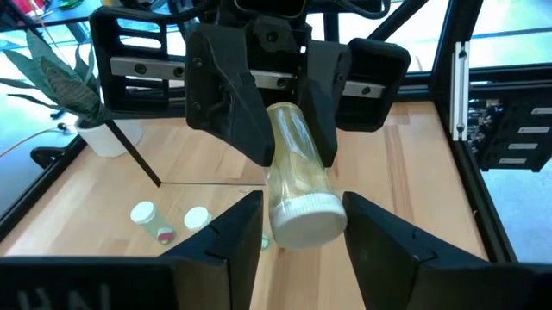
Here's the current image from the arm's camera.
1. Find the depth of the small pale yellow bottle near <307, 216>.
About 8.9 cm.
